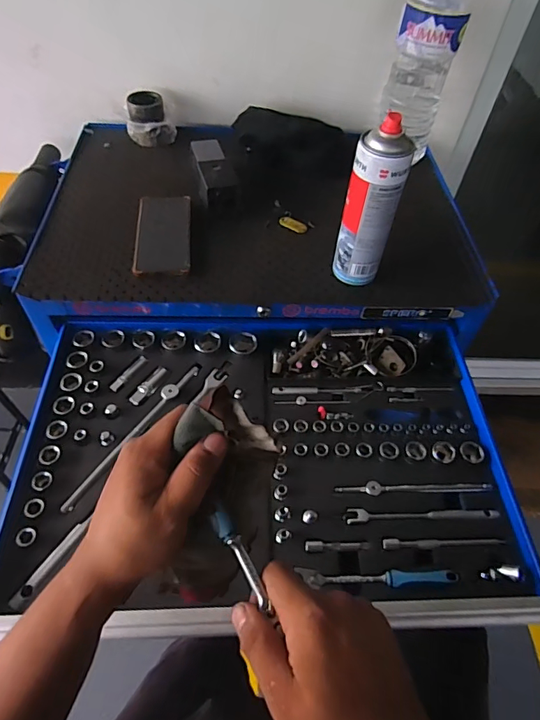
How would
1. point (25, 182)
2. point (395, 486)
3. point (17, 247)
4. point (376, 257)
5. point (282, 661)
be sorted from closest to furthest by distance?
point (282, 661), point (395, 486), point (376, 257), point (17, 247), point (25, 182)

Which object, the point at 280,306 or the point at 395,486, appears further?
the point at 280,306

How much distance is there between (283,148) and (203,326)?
344mm

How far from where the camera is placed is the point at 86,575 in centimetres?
29.4

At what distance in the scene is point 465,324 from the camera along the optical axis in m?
0.68

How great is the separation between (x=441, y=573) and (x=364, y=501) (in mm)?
109

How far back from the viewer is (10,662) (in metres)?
0.28

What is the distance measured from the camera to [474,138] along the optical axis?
91.5cm

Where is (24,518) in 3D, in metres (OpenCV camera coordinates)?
(-0.268, 0.173, 0.488)

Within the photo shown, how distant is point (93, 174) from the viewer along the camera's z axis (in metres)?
0.77

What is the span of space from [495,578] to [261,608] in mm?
334

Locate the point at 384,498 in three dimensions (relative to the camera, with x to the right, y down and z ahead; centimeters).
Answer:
(13.7, 16.7, 54.0)

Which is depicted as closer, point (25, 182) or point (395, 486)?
point (395, 486)

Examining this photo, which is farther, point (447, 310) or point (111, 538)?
point (447, 310)

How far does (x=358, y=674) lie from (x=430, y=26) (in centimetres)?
80.4

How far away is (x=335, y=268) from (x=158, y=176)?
36.4 centimetres

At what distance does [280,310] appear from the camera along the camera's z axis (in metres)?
0.64

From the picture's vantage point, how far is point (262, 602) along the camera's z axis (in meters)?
0.29

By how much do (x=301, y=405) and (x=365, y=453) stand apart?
108mm

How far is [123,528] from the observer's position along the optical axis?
0.956 ft

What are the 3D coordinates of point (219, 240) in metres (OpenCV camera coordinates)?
(-0.078, -0.184, 0.689)

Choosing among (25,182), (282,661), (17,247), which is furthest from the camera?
(25,182)

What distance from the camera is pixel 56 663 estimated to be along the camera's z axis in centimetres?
28.8
